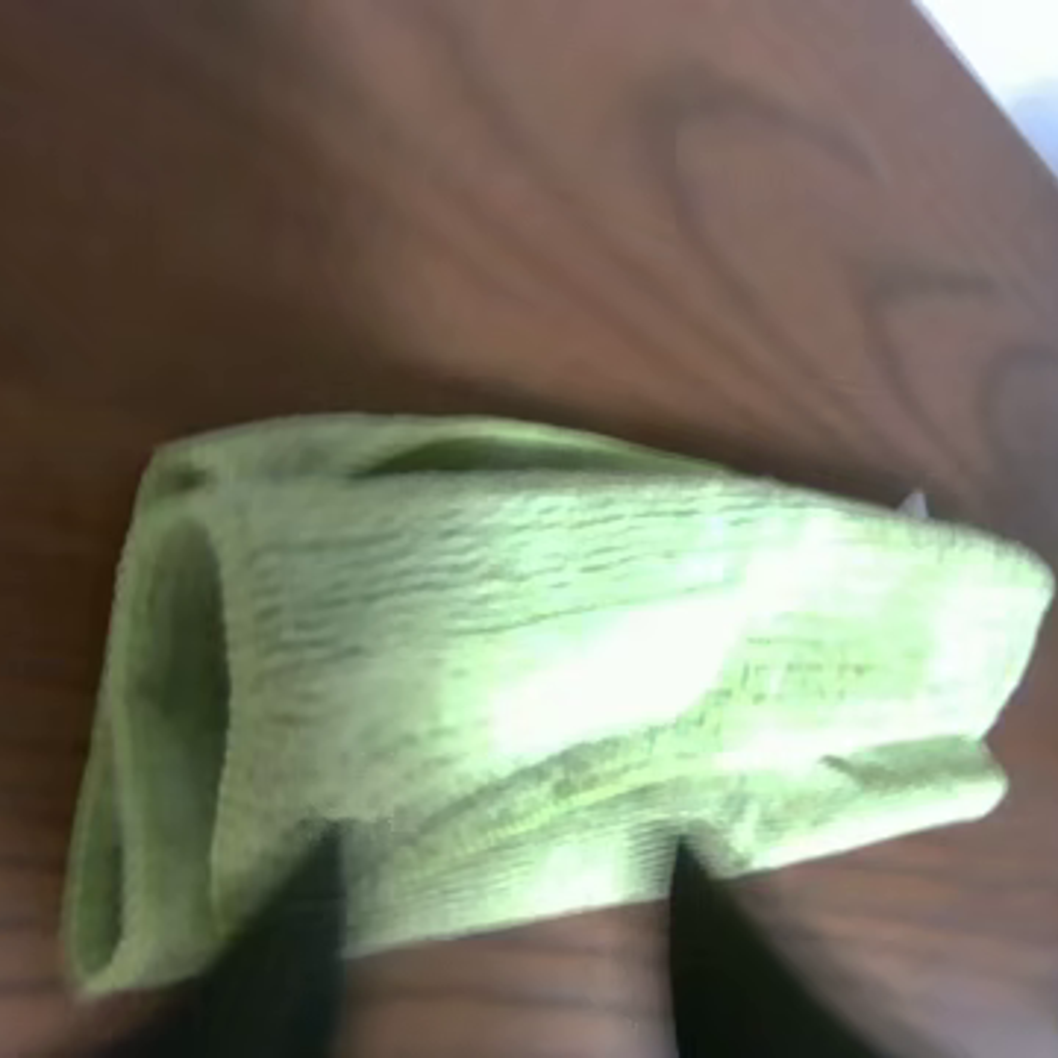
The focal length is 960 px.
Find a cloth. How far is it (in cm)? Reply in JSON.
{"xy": [524, 645], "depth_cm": 18.0}
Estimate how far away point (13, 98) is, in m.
0.14
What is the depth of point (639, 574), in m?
0.20
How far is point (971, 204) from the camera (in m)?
0.36
